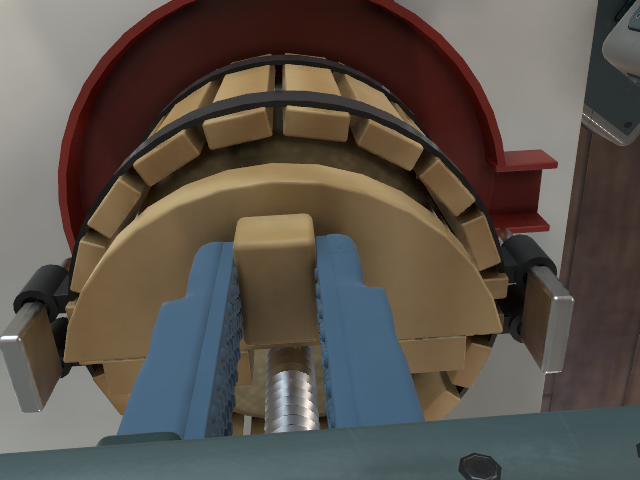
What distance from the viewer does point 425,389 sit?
25.6cm

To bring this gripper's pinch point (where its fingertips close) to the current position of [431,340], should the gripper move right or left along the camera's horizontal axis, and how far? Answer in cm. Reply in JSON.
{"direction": "right", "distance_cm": 4.4}

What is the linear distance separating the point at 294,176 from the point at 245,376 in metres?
0.064

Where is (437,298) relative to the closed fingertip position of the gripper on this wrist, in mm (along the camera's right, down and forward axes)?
(45, 8, 12)

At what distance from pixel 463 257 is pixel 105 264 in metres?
0.098

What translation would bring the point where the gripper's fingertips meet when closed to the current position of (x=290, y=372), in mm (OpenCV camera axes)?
(2, 32, 23)

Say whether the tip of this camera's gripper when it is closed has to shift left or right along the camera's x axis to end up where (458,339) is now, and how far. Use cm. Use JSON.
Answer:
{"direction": "right", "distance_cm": 5.3}

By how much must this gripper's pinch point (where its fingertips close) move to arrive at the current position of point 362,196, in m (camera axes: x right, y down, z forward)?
(0.022, -0.020, -0.003)

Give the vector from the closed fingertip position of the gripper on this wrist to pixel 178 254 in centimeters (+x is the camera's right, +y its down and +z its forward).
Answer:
(-2.7, -0.4, 0.1)

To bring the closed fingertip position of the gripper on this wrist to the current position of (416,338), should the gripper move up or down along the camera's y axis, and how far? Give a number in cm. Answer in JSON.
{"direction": "down", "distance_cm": 2.1}

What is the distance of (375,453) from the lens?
2.82 inches

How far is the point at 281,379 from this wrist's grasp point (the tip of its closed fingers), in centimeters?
4.1

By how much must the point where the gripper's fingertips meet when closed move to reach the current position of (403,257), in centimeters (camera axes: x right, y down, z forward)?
(3.4, -0.3, 0.5)

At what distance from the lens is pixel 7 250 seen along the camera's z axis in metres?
0.408

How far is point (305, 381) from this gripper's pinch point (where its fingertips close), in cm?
4.0

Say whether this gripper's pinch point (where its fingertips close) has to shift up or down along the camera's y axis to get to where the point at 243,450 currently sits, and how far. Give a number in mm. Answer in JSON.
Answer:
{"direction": "down", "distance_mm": 17}

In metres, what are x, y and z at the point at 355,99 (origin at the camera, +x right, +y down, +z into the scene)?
(0.013, -0.053, 0.229)

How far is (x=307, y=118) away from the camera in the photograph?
0.636 feet

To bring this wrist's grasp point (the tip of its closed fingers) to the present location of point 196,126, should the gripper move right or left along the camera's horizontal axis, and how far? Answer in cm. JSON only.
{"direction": "left", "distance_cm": 3.2}

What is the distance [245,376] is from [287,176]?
0.208ft
